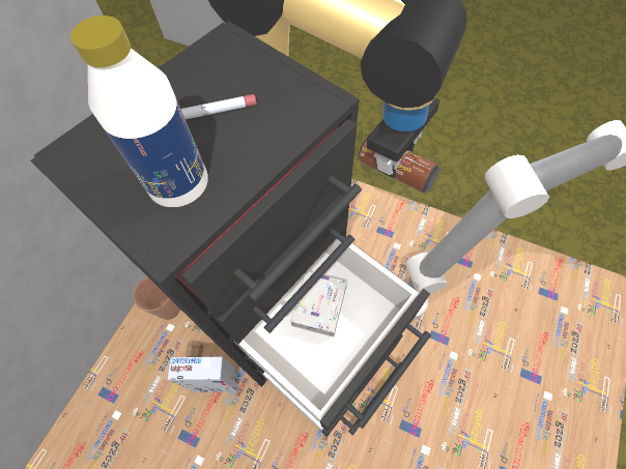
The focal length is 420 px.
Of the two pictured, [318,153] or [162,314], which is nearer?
[318,153]

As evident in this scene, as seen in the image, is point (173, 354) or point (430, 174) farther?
point (173, 354)

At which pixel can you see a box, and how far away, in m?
(204, 374), 0.740 m

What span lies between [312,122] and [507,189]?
28.8 centimetres

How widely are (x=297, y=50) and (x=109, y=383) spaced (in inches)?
92.23

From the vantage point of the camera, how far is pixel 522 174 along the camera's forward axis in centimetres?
54.2

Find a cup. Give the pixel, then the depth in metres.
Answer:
(153, 299), 0.955 metres

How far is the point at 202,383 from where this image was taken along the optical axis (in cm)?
78.0

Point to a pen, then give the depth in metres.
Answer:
(219,107), 0.419 metres

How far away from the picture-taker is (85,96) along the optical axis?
1057 millimetres

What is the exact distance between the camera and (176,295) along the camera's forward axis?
378 millimetres

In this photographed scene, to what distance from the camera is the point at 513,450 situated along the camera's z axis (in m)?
0.827

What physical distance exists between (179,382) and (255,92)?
1.827 ft

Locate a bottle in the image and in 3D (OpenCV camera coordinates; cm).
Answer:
(140,113), at (-11.4, -8.0, 28.0)

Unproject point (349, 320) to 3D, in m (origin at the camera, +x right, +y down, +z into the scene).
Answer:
(0.060, 0.140, 0.693)

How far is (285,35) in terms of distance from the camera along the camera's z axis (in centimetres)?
59.8

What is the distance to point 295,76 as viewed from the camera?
17.64 inches

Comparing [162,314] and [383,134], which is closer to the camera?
[383,134]

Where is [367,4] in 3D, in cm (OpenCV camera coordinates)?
(6.4, -27.0, 49.5)

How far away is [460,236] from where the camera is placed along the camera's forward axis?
2.155 feet

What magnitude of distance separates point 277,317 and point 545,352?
2.255ft
